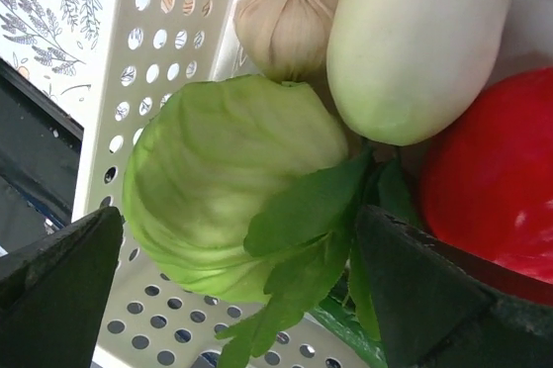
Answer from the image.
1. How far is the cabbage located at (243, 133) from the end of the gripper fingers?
~2.8 cm
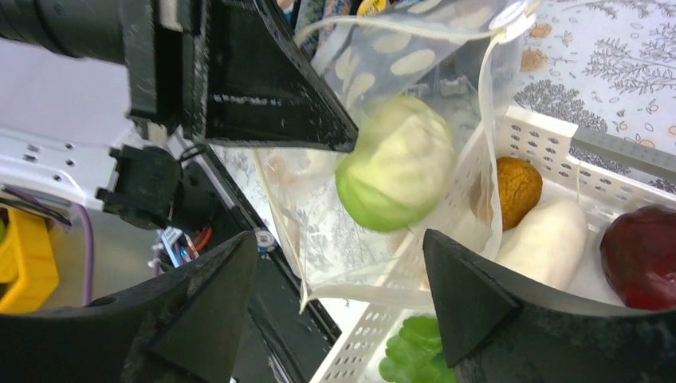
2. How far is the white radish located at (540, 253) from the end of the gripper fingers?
~18.3 cm
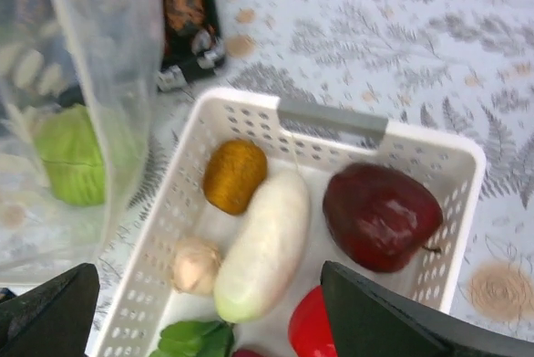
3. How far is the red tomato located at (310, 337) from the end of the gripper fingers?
~15.1 cm
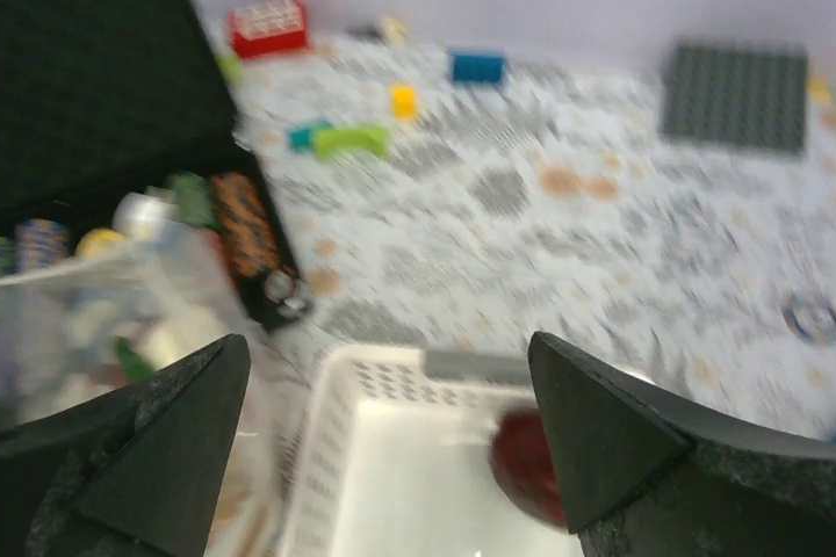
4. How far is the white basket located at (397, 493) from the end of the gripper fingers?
~24.8 cm
